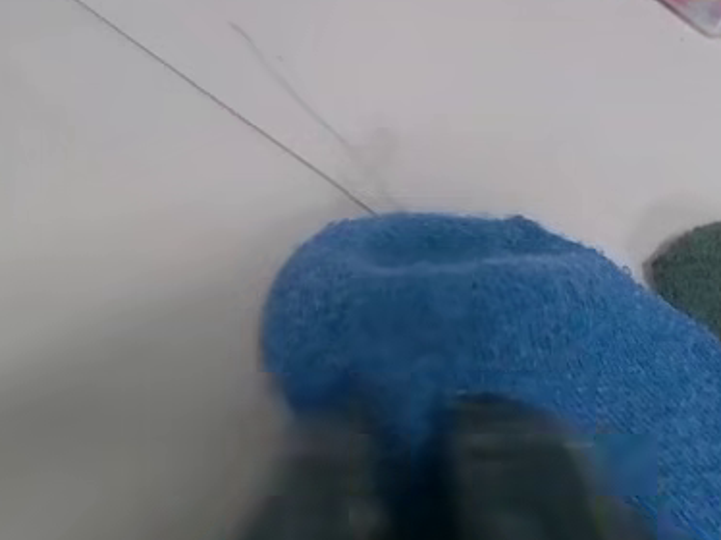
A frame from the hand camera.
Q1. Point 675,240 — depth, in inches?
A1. about 7.3 in

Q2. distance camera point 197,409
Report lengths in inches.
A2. about 4.2 in

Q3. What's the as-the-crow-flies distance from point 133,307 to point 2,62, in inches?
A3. about 2.6 in

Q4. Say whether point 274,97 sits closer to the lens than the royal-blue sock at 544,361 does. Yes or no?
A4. no

